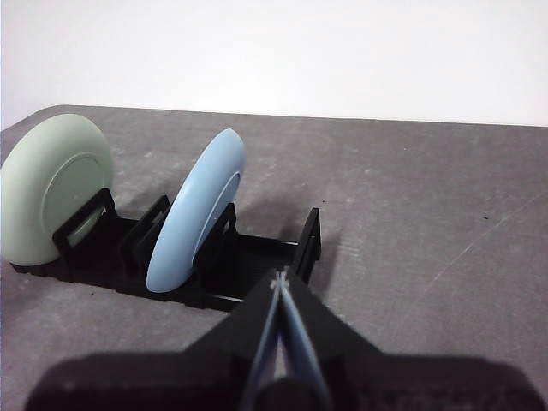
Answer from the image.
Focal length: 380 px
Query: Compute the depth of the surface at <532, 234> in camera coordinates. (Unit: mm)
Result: 495
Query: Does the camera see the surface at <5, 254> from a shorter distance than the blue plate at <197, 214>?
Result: no
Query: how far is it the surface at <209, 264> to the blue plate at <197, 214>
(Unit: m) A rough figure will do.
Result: 0.12
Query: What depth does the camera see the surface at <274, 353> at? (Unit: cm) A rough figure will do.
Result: 12
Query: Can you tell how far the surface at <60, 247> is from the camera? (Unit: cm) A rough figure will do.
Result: 47
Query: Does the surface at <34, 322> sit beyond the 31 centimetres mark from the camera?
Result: yes
